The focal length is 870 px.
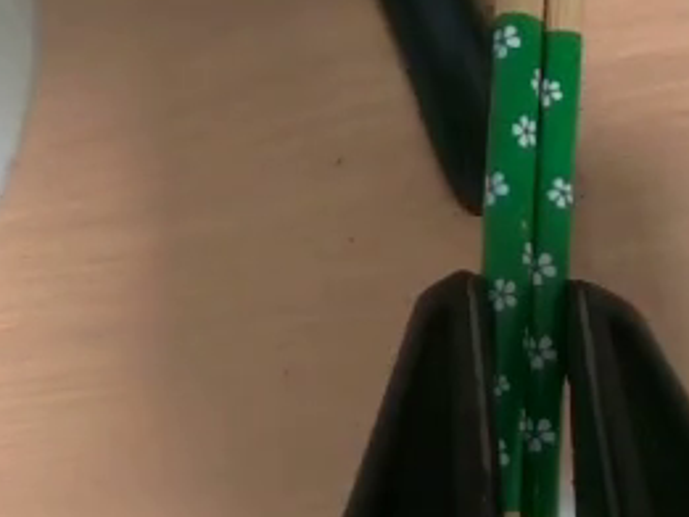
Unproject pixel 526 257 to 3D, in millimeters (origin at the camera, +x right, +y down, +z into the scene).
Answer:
(29, 0, 135)

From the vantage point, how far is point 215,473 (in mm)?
169

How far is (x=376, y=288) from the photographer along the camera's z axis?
0.549ft

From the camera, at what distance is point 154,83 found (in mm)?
184

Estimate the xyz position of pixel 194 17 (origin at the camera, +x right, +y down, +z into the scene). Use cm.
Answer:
(-2.9, -4.8, 18.4)

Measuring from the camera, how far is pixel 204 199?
17.8 cm

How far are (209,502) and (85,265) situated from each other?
0.054 meters

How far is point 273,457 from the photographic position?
6.58 inches

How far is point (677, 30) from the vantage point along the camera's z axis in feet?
0.528

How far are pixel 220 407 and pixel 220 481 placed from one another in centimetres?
1.4

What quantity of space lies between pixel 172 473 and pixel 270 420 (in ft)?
0.073

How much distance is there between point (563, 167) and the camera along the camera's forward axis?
0.137 meters

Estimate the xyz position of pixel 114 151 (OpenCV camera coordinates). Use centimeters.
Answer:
(-4.5, -2.1, 18.4)

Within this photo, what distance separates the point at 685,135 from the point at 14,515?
151 millimetres

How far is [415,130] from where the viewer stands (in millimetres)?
171

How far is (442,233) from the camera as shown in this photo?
0.167 m

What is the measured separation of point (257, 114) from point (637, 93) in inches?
2.93

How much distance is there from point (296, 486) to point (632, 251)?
0.256ft
